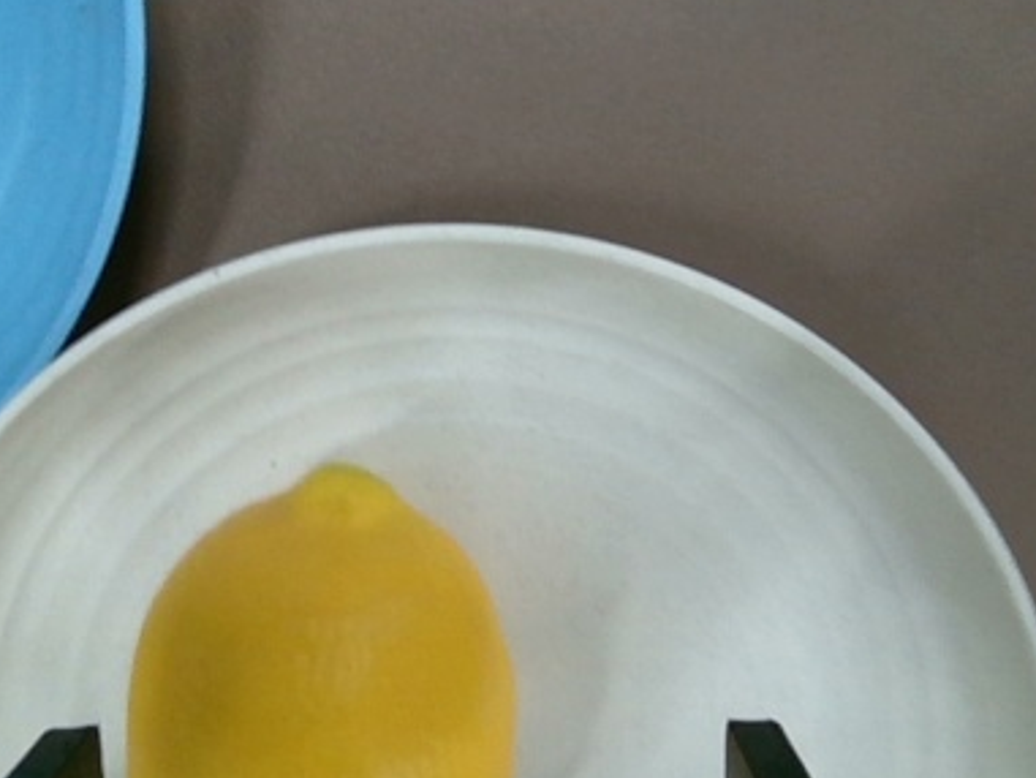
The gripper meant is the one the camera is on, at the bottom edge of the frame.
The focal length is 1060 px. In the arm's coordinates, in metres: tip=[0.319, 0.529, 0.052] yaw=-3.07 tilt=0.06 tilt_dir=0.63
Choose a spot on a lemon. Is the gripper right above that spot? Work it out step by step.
Lemon: at (324, 678)
Spot straight below the gripper: (420, 721)
Error right in the picture ≈ -0.014 m
Error up in the picture ≈ 0.008 m
Picture right, in the arm's axes = (cos(yaw), sin(yaw)) = (cos(-3.07), sin(-3.07)) = (-0.997, -0.072)
Picture up, in the arm's axes = (-sin(yaw), cos(yaw)) = (0.072, -0.997)
Move = error right · picture right + error up · picture up = -0.014 · (-0.997, -0.072) + 0.008 · (0.072, -0.997) = (0.015, -0.007) m
Goal = tip + move = (0.319, 0.529) + (0.015, -0.007) = (0.334, 0.522) m
Length of the move = √(0.015² + (-0.007)²) = 0.017 m
Lined up (within 0.02 m)? 0.017 < 0.02, so yes
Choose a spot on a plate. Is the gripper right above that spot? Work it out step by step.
Plate: at (711, 529)
Spot straight below the gripper: (420, 721)
Error right in the picture ≈ 0.052 m
Error up in the picture ≈ 0.022 m
Picture right, in the arm's axes = (cos(yaw), sin(yaw)) = (cos(-3.07), sin(-3.07)) = (-0.997, -0.072)
Picture up, in the arm's axes = (-sin(yaw), cos(yaw)) = (0.072, -0.997)
Move = error right · picture right + error up · picture up = 0.052 · (-0.997, -0.072) + 0.022 · (0.072, -0.997) = (-0.050, -0.026) m
Goal = tip + move = (0.319, 0.529) + (-0.050, -0.026) = (0.269, 0.503) m
Length of the move = √((-0.050)² + (-0.026)²) = 0.056 m
Lined up (within 0.02 m)? 0.056 ≥ 0.02, so no
